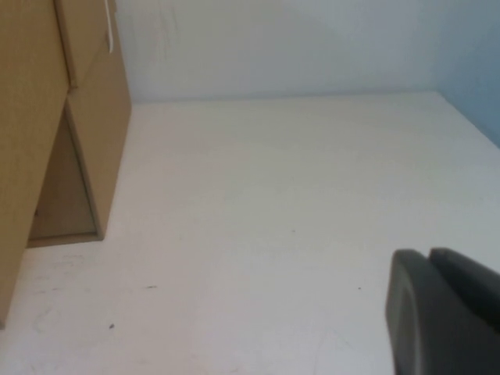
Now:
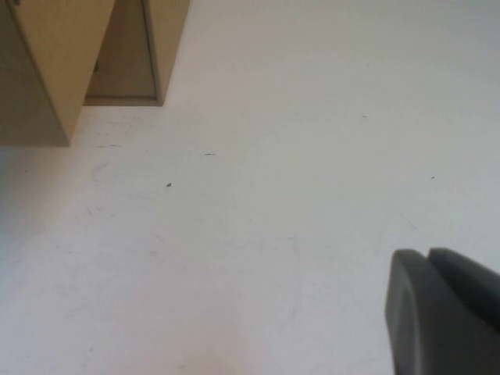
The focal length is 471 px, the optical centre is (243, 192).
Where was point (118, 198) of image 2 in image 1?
[61, 348]
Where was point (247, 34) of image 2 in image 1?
[181, 157]
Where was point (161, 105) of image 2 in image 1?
[101, 239]
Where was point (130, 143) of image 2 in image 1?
[72, 284]
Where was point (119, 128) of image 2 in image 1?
[61, 269]
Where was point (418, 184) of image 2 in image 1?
[347, 295]
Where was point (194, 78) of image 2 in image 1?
[134, 207]
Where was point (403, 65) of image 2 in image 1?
[324, 174]
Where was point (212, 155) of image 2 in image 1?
[154, 287]
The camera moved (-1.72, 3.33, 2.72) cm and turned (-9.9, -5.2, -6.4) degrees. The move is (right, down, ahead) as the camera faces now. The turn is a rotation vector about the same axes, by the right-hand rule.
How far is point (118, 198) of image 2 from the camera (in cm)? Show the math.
Same point in image 1: (61, 348)
Lens distortion: small
Without the rotation = (61, 348) rotated by (9.9, 5.2, 6.4) degrees = (104, 241)
Shift in y = 241 − 198 = 43 px
Pixels from centre = 241 − 192 = 49 px
Depth = (focal length × move down − pixels from centre × move ahead) ÷ shift = (471 × 3.33 − 49 × 2.72) ÷ 43 = (1568.43 − 133.28) ÷ 43 = 1435.15 ÷ 43 = 33.4 cm
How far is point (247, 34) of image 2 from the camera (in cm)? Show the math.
Same point in image 1: (181, 157)
Lens distortion: small
Without the rotation = (181, 157) rotated by (9.9, 5.2, 6.4) degrees = (232, 69)
Shift in y = 69 − 34 = 35 px
Pixels from centre = 69 − 192 = -123 px
Depth = (focal length × move down − pixels from centre × move ahead) ÷ shift = (471 × 3.33 − (-123) × 2.72) ÷ 35 = (1568.43 − (-334.56)) ÷ 35 = 1902.99 ÷ 35 = 54.4 cm
